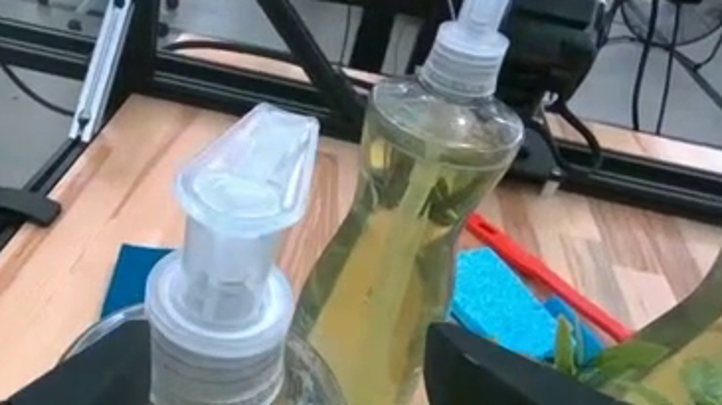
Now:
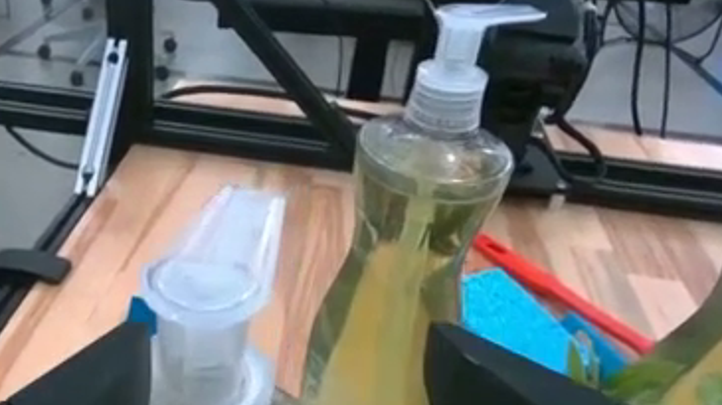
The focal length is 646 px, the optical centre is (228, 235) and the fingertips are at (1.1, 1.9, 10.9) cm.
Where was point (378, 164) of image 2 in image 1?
[389, 124]
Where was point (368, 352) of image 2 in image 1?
[357, 315]
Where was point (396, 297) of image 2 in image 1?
[392, 262]
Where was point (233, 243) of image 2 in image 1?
[265, 160]
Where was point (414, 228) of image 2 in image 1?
[417, 192]
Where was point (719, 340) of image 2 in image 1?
[703, 330]
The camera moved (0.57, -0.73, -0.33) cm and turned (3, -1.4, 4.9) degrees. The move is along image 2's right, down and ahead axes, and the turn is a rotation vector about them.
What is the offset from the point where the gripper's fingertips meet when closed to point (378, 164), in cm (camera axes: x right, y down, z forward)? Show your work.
In image 1: (389, 124)
Lens distortion: small
Corrected for the turn = (389, 124) rotated by (-3, 1.4, -4.9) degrees = (396, 144)
Parallax in y = 144 − 164 = -20 px
Pixels from centre = 144 − 235 = -91 px
Depth = (focal length × move down − pixels from centre × move ahead) / parallax = (646 × (-0.73) − (-91) × (-0.33)) / (-20) = (-471.58 − 30.03) / (-20) = -501.61 / (-20) = 25.1 cm
Right of the camera = (x − centre x) × depth / focal length = (378 − 228) × 25.1 / 646 = 5.8 cm
Down from the camera = (y − centre y) × depth / focal length = (164 − 235) × 25.1 / 646 = -2.8 cm
From the fingertips = (right, down, depth) − fingertips = (5.8, -2.8, 25.1) − (1.1, 1.9, 10.9) = (4.7, -4.7, 14.2) cm
Between the fingers? no
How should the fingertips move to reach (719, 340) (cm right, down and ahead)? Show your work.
In image 1: (703, 330)
Lens distortion: small
Corrected for the turn = (703, 330) rotated by (-3, 1.4, -4.9) degrees = (740, 324)
Parallax in x = 740 − 719 = 21 px
Pixels from centre = 740 − 228 = 512 px
Depth = (focal length × move right − pixels from centre × move ahead) / parallax = (646 × 0.57 − 512 × (-0.33)) / 21 = (368.22 − (-168.96)) / 21 = 537.18 / 21 = 25.6 cm
Right of the camera ≈ 19.7 cm
Down from the camera ≈ 4.2 cm
From the fingertips = (right, down, depth) − fingertips = (19.7, 4.2, 25.6) − (1.1, 1.9, 10.9) = (18.6, 2.3, 14.7) cm
Between the fingers? no
